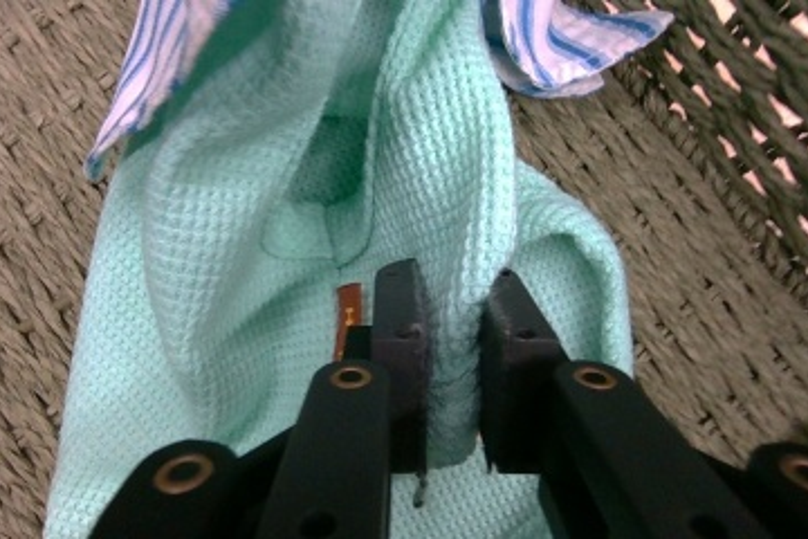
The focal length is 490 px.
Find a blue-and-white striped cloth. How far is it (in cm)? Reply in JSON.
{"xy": [555, 43], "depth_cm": 12.8}
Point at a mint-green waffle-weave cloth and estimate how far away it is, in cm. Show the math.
Position in the image: (322, 165)
Edges: (90, 267), (622, 270)
Span in the image = sqrt((622 - 90)**2 + (270 - 267)**2) = 532 px
True span ~ 12.4 cm
Depth = focal length * true span / span in the image = 490 * 12.4 / 532 = 11.4 cm
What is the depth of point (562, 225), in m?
0.116
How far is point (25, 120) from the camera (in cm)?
13.8
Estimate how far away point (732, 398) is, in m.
0.135
